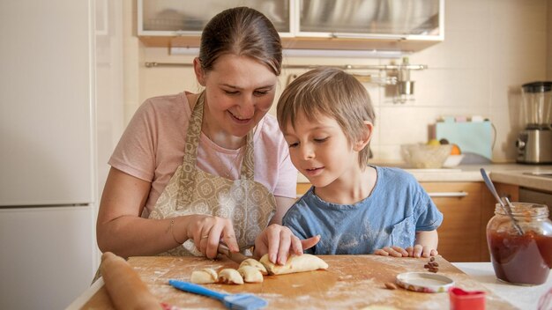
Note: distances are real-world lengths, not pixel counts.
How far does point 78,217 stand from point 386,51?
6.07ft

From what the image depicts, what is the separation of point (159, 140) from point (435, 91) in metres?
2.09

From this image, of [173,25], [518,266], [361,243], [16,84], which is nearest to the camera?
[518,266]

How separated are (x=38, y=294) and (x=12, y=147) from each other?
55 centimetres

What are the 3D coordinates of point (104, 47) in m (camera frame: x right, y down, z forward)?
(-0.70, -0.44, 2.31)

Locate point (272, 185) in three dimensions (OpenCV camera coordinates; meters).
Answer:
(-0.01, 0.08, 1.53)

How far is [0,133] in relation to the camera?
2.07 m

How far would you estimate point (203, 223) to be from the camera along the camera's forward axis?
114 cm

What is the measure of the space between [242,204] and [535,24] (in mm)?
2463

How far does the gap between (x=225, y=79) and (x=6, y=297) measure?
53.1 inches

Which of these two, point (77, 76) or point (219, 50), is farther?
point (77, 76)

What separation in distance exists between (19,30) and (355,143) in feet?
4.67

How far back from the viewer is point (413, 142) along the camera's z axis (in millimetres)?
3143

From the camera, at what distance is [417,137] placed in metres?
3.14

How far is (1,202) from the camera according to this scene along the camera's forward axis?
2.08 metres

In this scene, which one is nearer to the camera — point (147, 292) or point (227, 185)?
point (147, 292)

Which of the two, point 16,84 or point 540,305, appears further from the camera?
point 16,84

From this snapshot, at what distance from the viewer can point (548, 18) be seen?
10.4ft

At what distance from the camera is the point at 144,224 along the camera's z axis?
1.30 m

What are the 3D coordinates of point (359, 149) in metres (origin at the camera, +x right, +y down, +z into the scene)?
(0.19, -0.01, 1.32)

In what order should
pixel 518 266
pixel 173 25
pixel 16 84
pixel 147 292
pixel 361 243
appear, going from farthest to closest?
1. pixel 173 25
2. pixel 16 84
3. pixel 361 243
4. pixel 518 266
5. pixel 147 292

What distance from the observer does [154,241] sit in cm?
128

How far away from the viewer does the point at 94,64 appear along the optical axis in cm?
215
